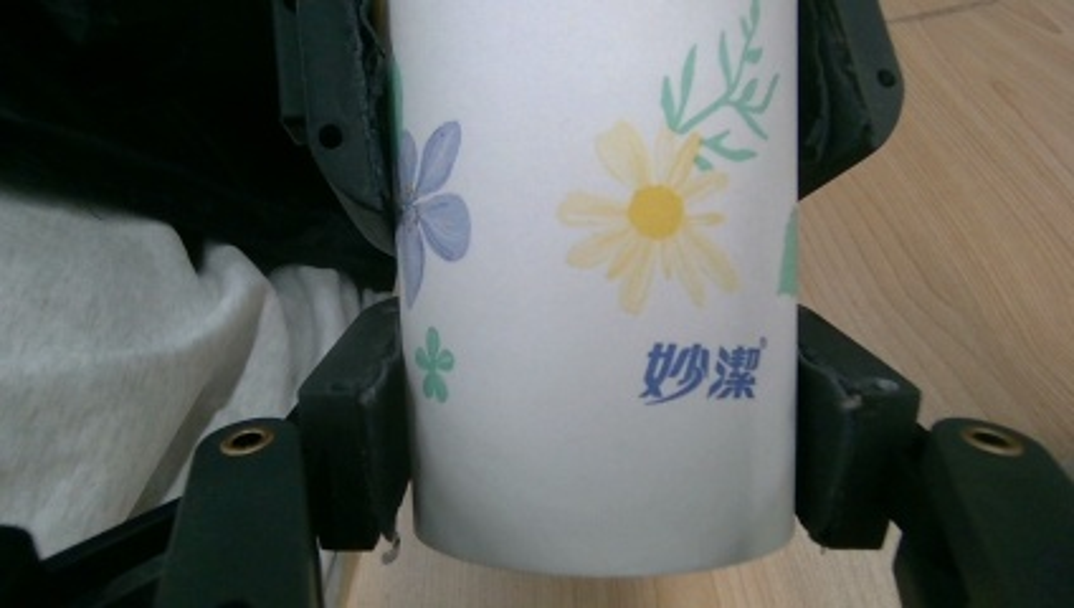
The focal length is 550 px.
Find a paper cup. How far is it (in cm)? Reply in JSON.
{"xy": [593, 115], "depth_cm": 6.2}
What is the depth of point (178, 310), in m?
0.24
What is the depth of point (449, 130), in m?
0.07
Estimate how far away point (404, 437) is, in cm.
7.7
